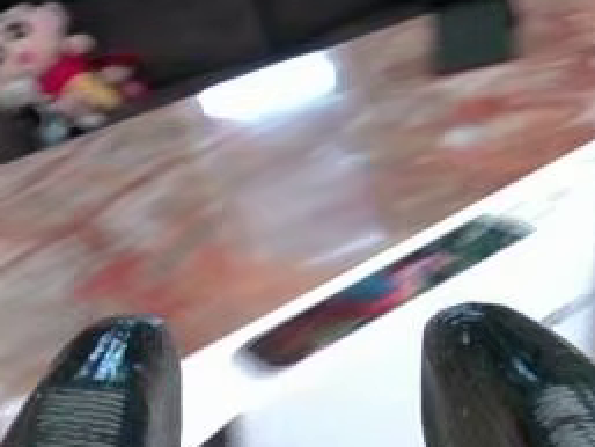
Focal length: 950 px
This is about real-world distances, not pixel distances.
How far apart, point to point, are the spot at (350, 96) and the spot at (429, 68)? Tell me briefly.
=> About 7.4 centimetres apart.
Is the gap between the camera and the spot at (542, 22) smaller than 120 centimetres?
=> Yep.
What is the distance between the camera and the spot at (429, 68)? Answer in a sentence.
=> I'd estimate 83.7 centimetres.
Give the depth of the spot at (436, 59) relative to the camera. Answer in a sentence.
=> That's 80.3 centimetres.
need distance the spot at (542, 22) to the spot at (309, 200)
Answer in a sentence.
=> They're about 35.2 centimetres apart.
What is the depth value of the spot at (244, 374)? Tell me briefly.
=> Approximately 38.5 centimetres.
